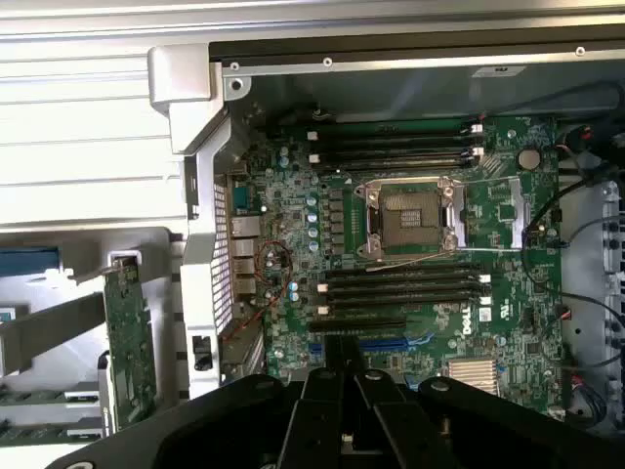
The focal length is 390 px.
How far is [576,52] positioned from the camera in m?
0.210

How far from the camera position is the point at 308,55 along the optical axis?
20.5 centimetres

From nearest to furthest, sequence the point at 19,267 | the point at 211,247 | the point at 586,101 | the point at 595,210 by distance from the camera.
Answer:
the point at 211,247
the point at 19,267
the point at 586,101
the point at 595,210

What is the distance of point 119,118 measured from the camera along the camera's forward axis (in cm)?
37.4

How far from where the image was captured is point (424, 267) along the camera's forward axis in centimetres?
35.9

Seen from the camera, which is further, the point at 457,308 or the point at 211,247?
the point at 457,308

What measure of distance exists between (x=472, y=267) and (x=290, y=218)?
176mm

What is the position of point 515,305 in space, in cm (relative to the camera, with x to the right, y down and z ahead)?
(19.3, 6.3, 36.3)

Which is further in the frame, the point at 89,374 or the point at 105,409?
the point at 89,374

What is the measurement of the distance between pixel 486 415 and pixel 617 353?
0.374 m

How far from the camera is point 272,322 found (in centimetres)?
36.3

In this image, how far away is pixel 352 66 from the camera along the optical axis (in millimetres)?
206

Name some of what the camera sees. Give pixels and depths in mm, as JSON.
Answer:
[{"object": "processor socket", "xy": [410, 214], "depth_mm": 357}]

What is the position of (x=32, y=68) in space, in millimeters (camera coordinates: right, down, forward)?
(-273, -166, 372)

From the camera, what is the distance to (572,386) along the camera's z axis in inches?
14.38

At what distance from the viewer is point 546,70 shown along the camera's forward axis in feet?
0.803

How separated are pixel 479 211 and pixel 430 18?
190mm

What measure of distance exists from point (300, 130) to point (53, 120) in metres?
0.245
